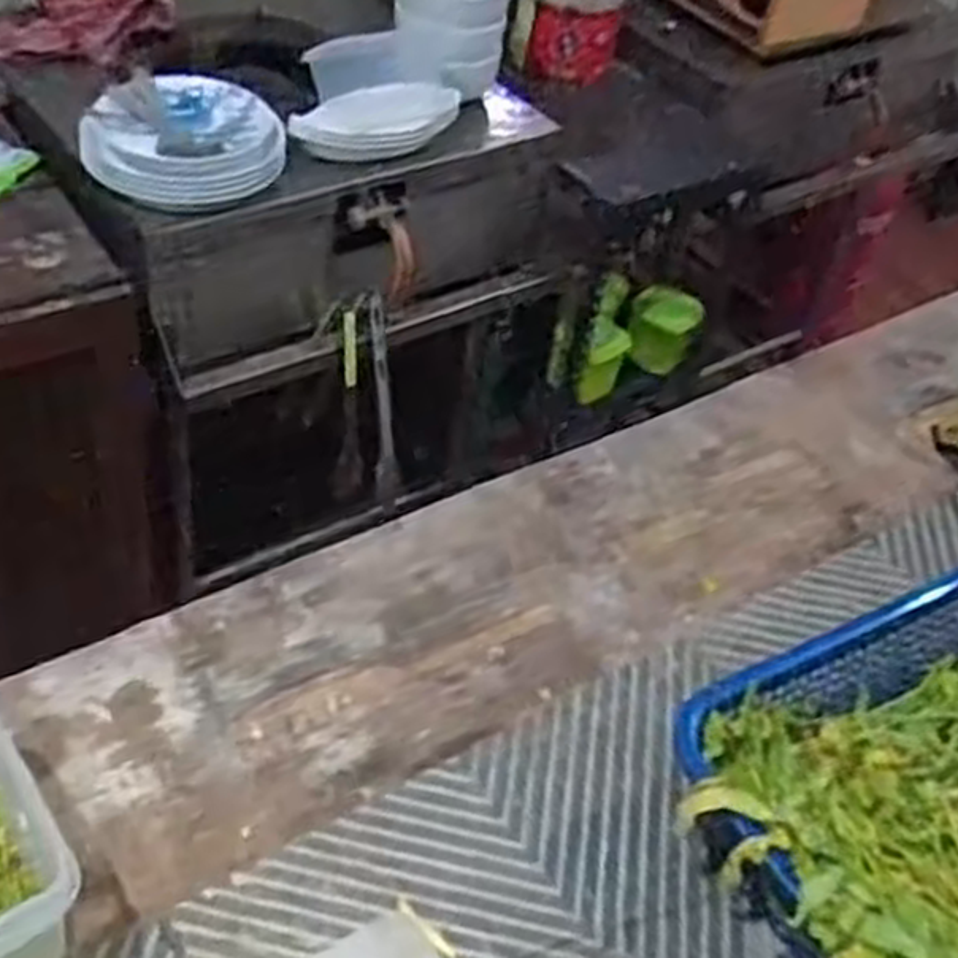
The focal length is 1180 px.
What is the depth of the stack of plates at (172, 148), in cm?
133.9
